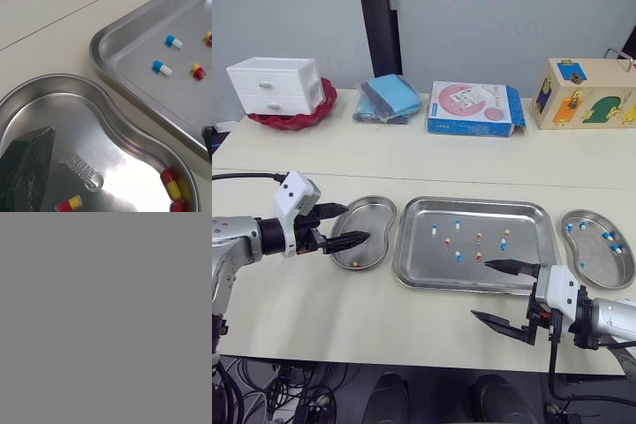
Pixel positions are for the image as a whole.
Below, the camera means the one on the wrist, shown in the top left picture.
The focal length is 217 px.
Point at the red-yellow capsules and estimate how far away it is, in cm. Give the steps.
Location: (69, 204)
Edge pixels: (58, 211), (81, 200)
Span in pixels = √((81 − 58)² + (211 − 200)²) = 25 px
Physical span ≈ 1.8 cm
Distance = focal length × physical span ÷ span in pixels = 217 × 1.8 ÷ 25 = 15.6 cm
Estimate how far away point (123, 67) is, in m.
0.241
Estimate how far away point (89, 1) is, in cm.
30.9
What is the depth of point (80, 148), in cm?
17.9
